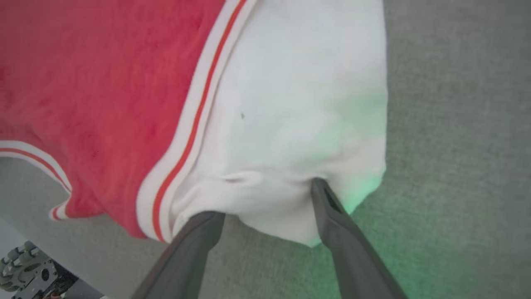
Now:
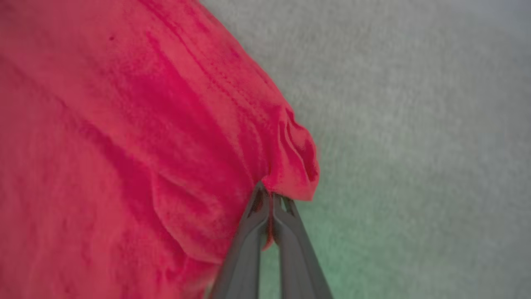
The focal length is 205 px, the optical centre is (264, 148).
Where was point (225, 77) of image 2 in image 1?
out of view
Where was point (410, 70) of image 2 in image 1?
out of view
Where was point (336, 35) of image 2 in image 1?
out of view
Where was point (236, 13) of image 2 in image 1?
out of view
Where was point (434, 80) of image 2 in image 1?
out of view
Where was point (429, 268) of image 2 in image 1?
out of view
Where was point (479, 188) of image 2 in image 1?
out of view
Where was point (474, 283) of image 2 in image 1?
out of view
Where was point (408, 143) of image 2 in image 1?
out of view
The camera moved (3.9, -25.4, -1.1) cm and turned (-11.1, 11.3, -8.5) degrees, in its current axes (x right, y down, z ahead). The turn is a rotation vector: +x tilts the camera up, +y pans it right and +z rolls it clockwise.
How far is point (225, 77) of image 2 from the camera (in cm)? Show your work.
Same point in image 1: out of view, so can't triangulate
Estimated depth ≈ 12.4 cm
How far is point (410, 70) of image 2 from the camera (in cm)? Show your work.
Same point in image 1: out of view, so can't triangulate
Estimated depth ≈ 13.5 cm
